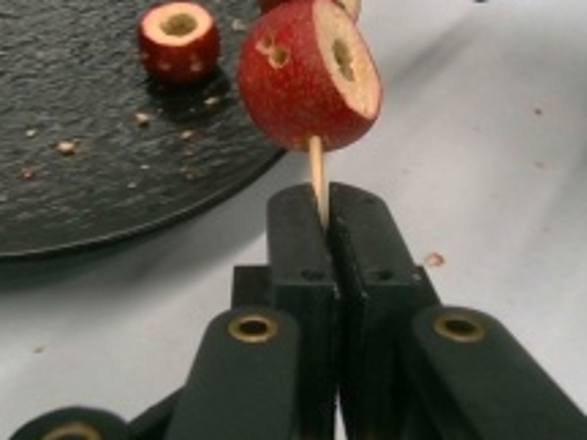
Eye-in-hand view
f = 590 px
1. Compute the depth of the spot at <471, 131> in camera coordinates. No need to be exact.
23 cm
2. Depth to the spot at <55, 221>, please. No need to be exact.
16 cm
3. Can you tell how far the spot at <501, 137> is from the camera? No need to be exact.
23 cm
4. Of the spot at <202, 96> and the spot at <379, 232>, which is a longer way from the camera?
the spot at <202, 96>
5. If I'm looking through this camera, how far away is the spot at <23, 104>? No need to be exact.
20 cm
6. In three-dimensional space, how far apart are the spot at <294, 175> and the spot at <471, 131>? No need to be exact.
8 cm
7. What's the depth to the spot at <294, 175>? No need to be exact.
21 cm
